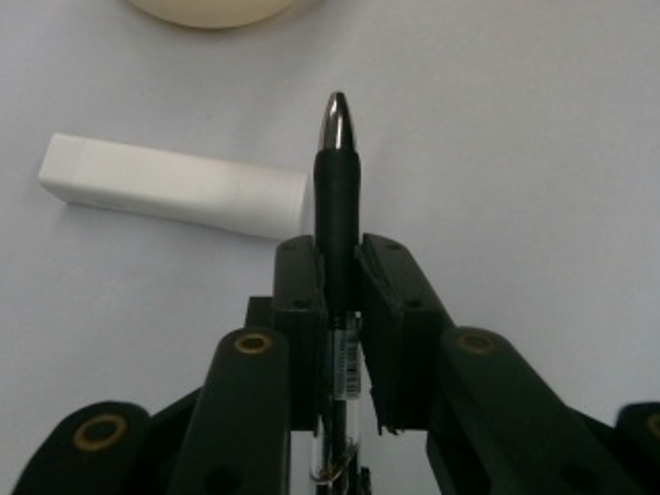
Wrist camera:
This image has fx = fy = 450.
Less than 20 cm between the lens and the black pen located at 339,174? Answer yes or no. Yes.
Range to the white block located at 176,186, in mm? Approx. 143 mm.
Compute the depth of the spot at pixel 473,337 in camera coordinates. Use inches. Approx. 2.9 in.
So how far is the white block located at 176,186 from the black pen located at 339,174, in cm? Approx. 7.3 cm.
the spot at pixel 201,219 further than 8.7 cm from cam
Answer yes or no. Yes.
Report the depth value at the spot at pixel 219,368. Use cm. Approx. 6.3 cm.
